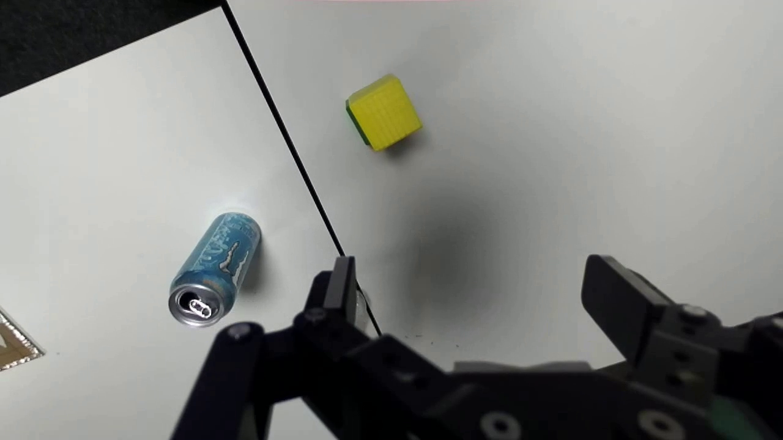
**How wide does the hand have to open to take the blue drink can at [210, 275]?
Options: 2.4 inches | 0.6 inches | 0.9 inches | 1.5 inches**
2.4 inches

